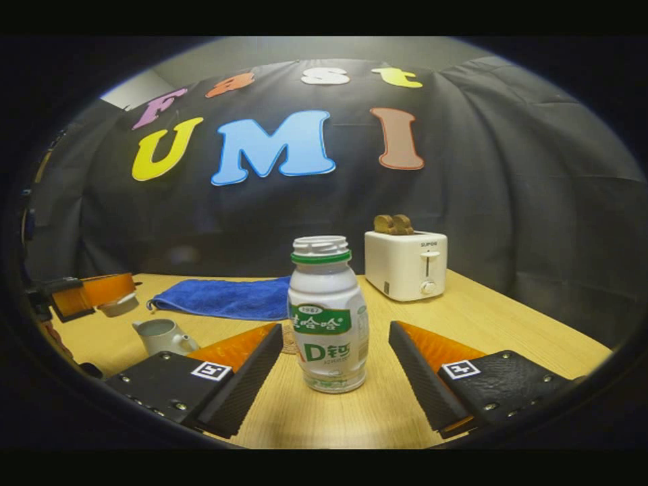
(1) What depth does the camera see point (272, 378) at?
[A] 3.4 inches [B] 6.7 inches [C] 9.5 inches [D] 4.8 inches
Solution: B
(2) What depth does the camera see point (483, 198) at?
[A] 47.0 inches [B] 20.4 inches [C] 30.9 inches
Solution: B
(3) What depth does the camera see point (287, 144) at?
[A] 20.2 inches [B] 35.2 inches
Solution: A
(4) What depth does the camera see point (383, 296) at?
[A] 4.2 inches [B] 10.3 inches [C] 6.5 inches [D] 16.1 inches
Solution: D
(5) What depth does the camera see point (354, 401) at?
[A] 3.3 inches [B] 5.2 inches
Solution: B
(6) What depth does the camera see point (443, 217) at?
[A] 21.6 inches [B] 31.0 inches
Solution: A
